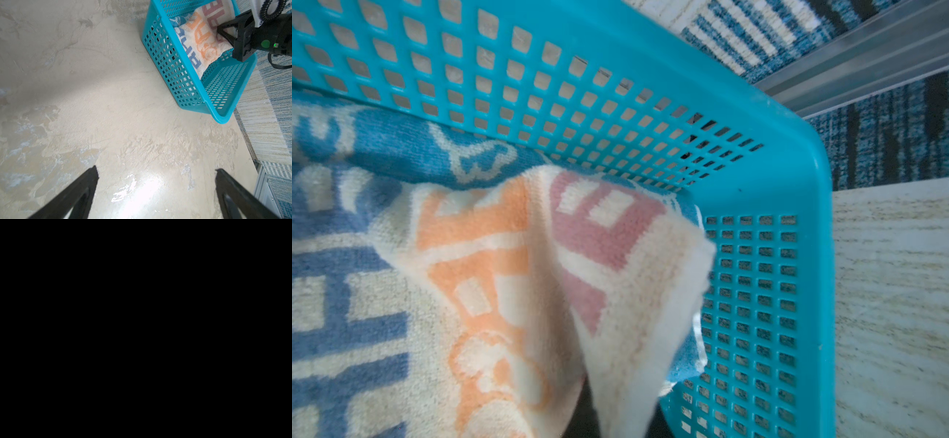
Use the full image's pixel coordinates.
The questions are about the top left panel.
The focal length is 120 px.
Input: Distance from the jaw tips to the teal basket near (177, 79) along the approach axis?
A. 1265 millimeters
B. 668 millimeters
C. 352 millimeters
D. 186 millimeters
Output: D. 186 millimeters
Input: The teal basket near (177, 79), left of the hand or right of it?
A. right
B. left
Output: A. right
